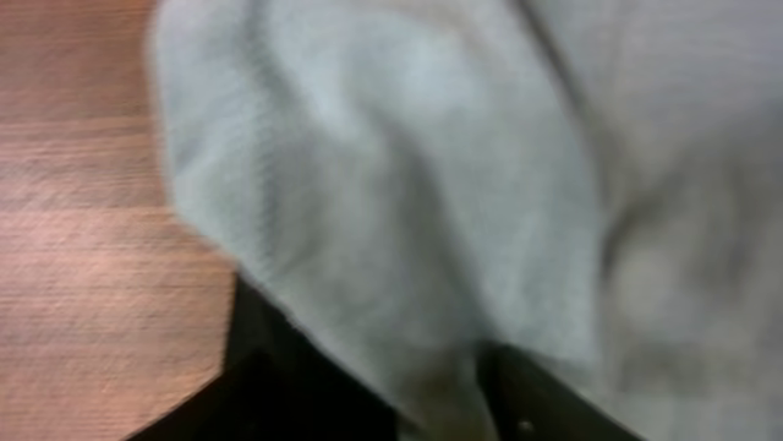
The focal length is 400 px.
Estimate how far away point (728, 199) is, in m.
0.11
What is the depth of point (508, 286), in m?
0.11
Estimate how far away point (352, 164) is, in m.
0.11
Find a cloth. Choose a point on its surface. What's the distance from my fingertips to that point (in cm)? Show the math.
Where the fingertips would meet: at (386, 365), depth ≈ 9.5 cm
Cloth: at (433, 151), depth ≈ 11.2 cm
Forward = object depth - fingertip depth = 11.2 - 9.5 = 1.7 cm
Right of the fingertips ≈ 1.3 cm
Down from the fingertips ≈ -5.4 cm
Straight-line distance = √(forward² + right² + down²) = √(1.7² + 1.3² + (-5.4)²) = 5.8 cm
